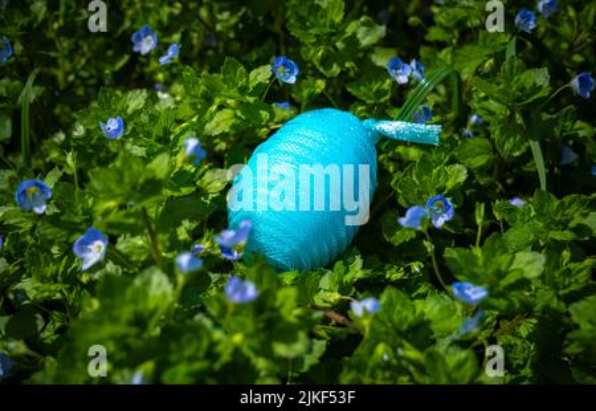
<question>Could you work out the distance between the turquoise easter egg at (313, 186) and the small blue flower at (90, 247)? No need to be exact. Answer in a sentence.</question>
<answer>From the turquoise easter egg at (313, 186) to the small blue flower at (90, 247) it is 7 cm.</answer>
<question>Width of the small blue flower at (90, 247) please. No need to be exact. Tell me briefly.</question>
<answer>The small blue flower at (90, 247) measures 1 cm across.</answer>
<question>Range to the plant stem at (152, 237)? No need to be exact. Answer in a sentence.</question>
<answer>The distance from the camera to the plant stem at (152, 237) comes out to 28 cm.</answer>
<question>Compare the twisted mesh tail with the small blue flower at (90, 247): which one is closer to the camera? Answer in a sentence.</question>
<answer>Out of the twisted mesh tail and the small blue flower at (90, 247), closest to the camera is the small blue flower.</answer>
